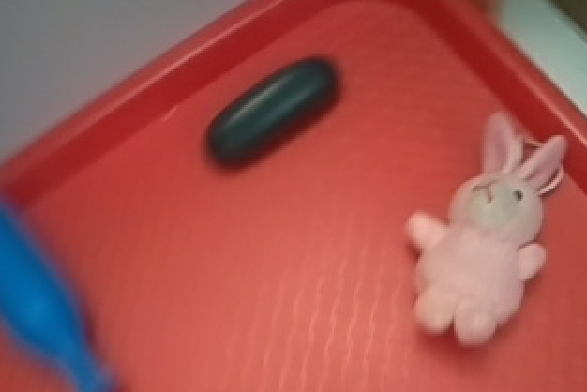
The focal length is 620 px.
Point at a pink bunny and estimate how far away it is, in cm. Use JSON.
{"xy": [481, 257], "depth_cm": 23.5}
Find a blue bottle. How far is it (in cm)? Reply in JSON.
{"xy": [27, 291], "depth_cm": 26.2}
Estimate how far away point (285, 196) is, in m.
0.290
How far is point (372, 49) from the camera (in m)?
0.307
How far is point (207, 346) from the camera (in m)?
0.273
